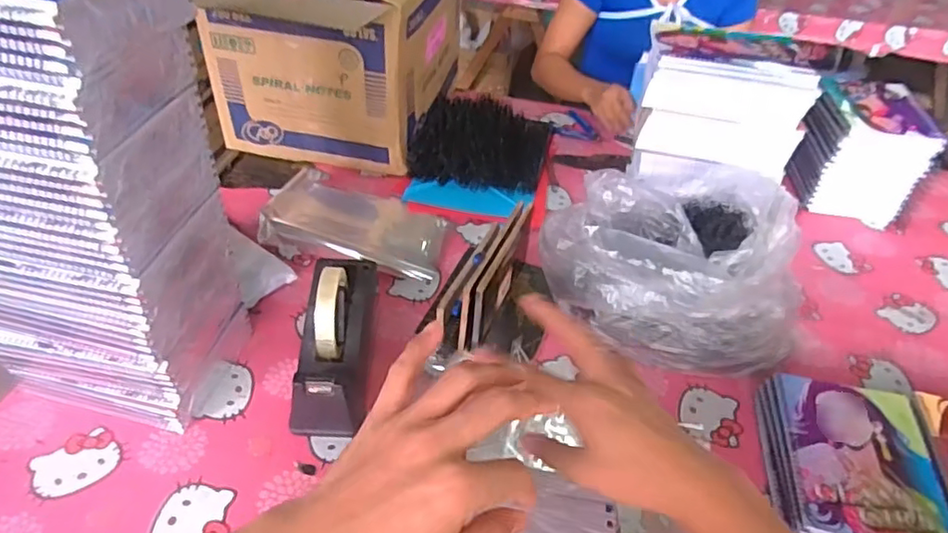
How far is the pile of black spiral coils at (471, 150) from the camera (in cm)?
114.2
